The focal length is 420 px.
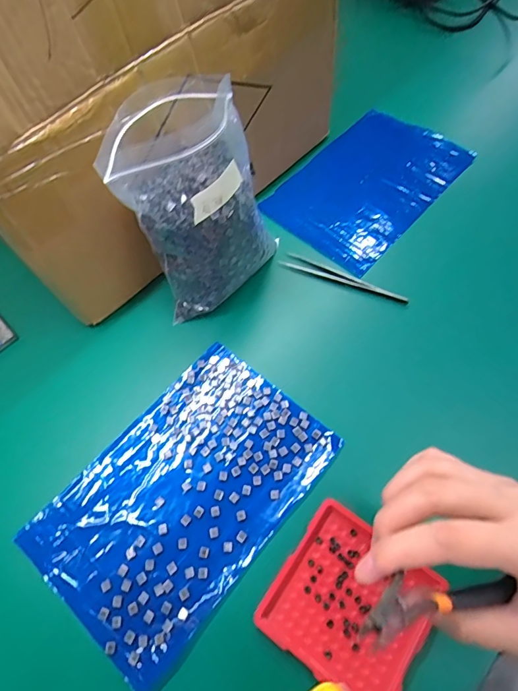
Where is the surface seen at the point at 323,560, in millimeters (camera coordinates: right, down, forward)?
(48, 160, 316)

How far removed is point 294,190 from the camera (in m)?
0.51

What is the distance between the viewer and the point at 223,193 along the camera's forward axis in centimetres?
31.9

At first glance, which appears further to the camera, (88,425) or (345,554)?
(88,425)

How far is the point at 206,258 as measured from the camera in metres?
0.36

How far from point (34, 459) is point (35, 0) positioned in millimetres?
400

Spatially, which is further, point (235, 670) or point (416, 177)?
point (416, 177)

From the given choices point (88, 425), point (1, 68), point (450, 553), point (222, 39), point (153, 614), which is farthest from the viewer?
point (88, 425)

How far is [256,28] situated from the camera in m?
0.36

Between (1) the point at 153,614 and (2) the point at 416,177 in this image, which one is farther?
(2) the point at 416,177

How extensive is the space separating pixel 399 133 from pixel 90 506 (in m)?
0.53

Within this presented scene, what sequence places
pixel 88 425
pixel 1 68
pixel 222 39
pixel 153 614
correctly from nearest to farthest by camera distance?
pixel 1 68 < pixel 153 614 < pixel 222 39 < pixel 88 425

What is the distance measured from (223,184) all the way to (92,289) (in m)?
0.16

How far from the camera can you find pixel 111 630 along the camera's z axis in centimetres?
30.5

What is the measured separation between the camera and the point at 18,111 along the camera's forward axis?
10.47 inches

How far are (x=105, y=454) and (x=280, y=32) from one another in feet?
1.33

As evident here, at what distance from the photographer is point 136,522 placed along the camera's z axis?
0.34m

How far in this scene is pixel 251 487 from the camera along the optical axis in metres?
0.34

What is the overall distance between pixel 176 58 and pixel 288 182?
0.21 meters

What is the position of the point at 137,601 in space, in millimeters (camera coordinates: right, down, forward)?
(-89, 188, 312)

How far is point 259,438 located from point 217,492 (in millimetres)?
56

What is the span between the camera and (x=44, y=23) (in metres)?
0.25

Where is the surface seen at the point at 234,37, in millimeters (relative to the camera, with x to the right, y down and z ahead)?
(-20, -257, 354)
